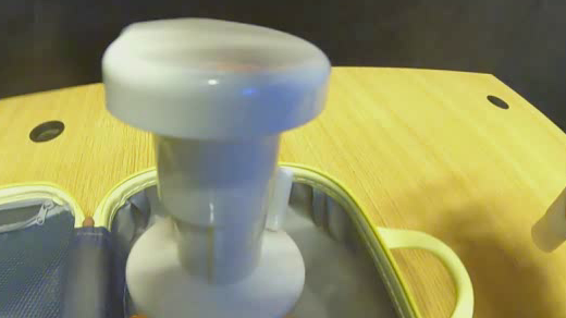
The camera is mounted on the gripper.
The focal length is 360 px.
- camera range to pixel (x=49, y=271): 221 mm
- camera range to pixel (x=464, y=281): 326 mm
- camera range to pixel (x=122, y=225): 282 mm
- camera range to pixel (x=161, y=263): 85 mm
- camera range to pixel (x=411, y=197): 428 mm
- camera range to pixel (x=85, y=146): 433 mm
